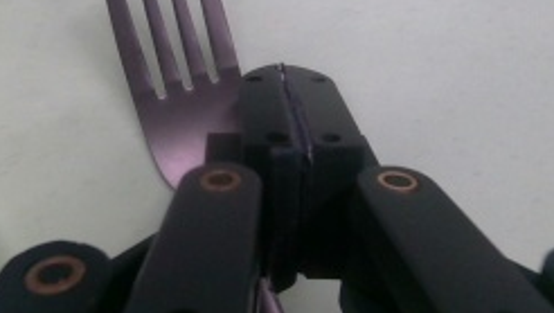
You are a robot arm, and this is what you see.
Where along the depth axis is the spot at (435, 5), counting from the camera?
About 120 millimeters.
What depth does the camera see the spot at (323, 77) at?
Somewhere near 109 millimeters.
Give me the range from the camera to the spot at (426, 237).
The spot at (426, 237) sits about 68 millimeters away.
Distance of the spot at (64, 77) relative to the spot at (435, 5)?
~87 millimeters
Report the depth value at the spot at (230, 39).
The spot at (230, 39) sits about 106 millimeters away.
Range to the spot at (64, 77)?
I'd estimate 98 millimeters.
